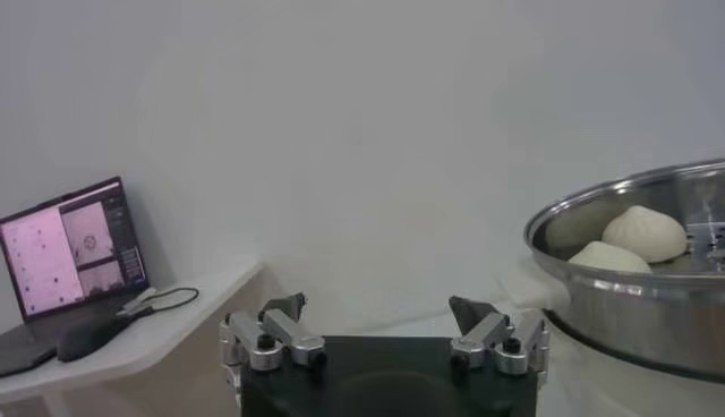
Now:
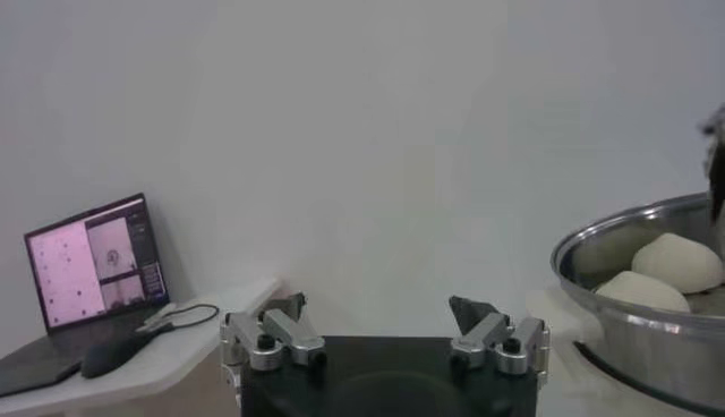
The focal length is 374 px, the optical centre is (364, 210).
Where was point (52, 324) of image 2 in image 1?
[29, 312]
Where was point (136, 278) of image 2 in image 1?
[115, 263]
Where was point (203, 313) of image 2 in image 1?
[183, 296]
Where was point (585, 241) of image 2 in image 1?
[558, 215]
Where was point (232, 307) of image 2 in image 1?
[213, 289]
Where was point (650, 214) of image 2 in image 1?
[620, 188]
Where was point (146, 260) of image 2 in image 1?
[125, 245]
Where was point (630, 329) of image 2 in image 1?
[596, 294]
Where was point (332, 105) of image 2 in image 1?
[311, 86]
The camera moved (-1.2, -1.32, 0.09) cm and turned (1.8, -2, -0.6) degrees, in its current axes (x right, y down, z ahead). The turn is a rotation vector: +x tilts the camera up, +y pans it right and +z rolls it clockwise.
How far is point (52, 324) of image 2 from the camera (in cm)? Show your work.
Same point in image 1: (29, 312)
Lens distortion: small
Without the rotation = (29, 312) rotated by (-1.8, 2, 0.6) degrees = (48, 318)
Parallax in y = 318 − 324 = -6 px, too small to triangulate
Estimated depth ≈ 84.6 cm
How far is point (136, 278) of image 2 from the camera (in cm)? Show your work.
Same point in image 1: (115, 263)
Lens distortion: small
Without the rotation = (115, 263) rotated by (-1.8, 2, 0.6) degrees = (132, 271)
Parallax in y = 271 − 278 = -7 px, too small to triangulate
Estimated depth ≈ 78.8 cm
